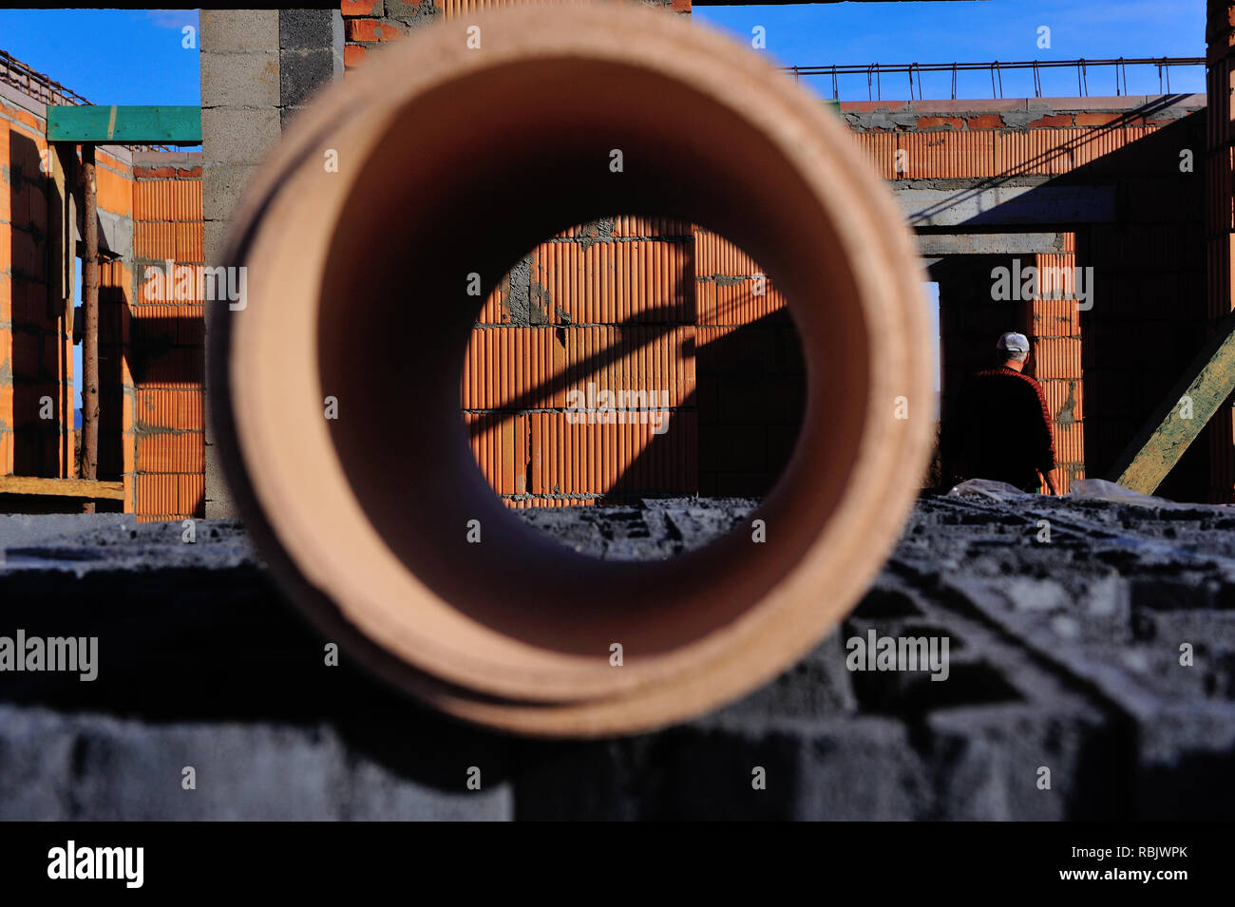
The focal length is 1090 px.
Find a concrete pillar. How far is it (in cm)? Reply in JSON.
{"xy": [254, 120], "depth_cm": 431.6}
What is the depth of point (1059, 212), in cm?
599.4
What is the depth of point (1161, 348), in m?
6.032
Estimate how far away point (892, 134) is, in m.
6.096
